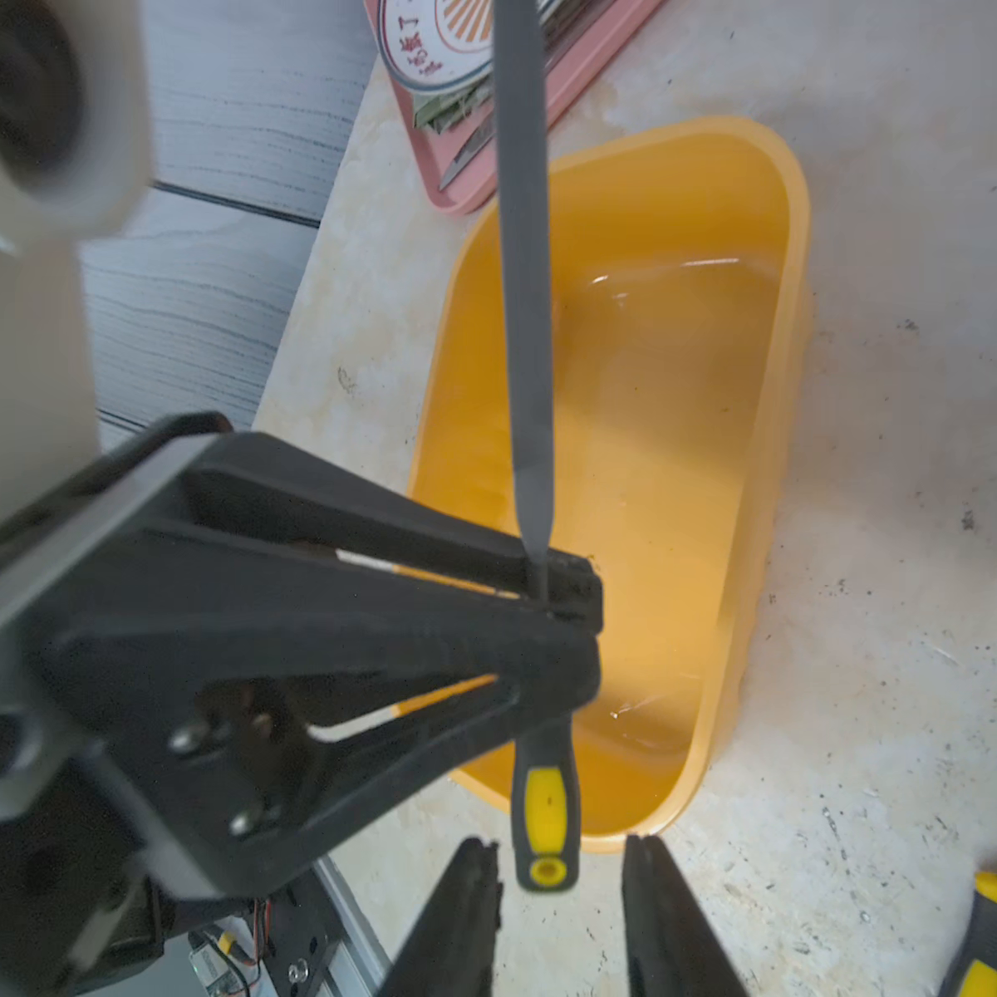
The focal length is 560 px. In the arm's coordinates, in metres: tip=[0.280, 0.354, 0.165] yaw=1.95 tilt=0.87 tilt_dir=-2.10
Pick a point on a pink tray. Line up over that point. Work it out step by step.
Pink tray: at (576, 64)
Where the gripper would land: (799, 725)
Gap right in the picture ≈ -0.094 m
Gap up in the picture ≈ 0.330 m
Picture right, in the arm's axes = (cos(yaw), sin(yaw)) = (cos(1.95), sin(1.95)) = (-0.370, 0.929)
Picture up, in the arm's axes = (-sin(yaw), cos(yaw)) = (-0.929, -0.370)
Move = gap right × picture right + gap up × picture up = -0.094 × (-0.370, 0.929) + 0.330 × (-0.929, -0.370) = (-0.272, -0.209) m
Target = tip + move = (0.280, 0.354) + (-0.272, -0.209) = (0.008, 0.145) m
Length of the move = √((-0.272)² + (-0.209)²) = 0.343 m
Lined up before moving (within 0.02 m)? 0.343 ≥ 0.02, so no
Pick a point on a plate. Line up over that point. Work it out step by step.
Plate: at (432, 32)
Where the gripper would land: (799, 725)
Gap right in the picture ≈ -0.180 m
Gap up in the picture ≈ 0.375 m
Picture right, in the arm's axes = (cos(yaw), sin(yaw)) = (cos(1.95), sin(1.95)) = (-0.370, 0.929)
Picture up, in the arm's axes = (-sin(yaw), cos(yaw)) = (-0.929, -0.370)
Move = gap right × picture right + gap up × picture up = -0.180 × (-0.370, 0.929) + 0.375 × (-0.929, -0.370) = (-0.282, -0.306) m
Target = tip + move = (0.280, 0.354) + (-0.282, -0.306) = (-0.002, 0.048) m
Length of the move = √((-0.282)² + (-0.306)²) = 0.416 m
Lined up before moving (within 0.02 m)? 0.416 ≥ 0.02, so no
